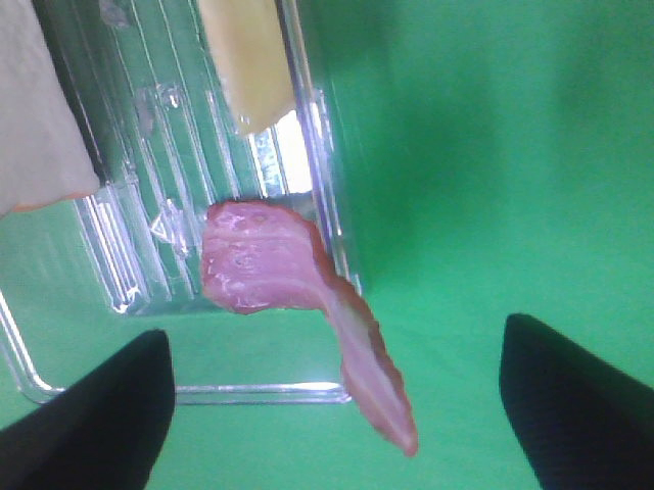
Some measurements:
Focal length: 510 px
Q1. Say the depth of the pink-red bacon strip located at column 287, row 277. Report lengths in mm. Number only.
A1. 194

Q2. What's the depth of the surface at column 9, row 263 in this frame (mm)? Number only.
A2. 248

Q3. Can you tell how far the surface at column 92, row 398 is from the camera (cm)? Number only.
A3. 9

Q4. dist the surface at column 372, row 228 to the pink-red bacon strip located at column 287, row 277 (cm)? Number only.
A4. 4

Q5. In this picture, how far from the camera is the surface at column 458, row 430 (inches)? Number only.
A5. 9

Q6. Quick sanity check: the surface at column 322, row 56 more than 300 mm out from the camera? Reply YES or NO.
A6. NO

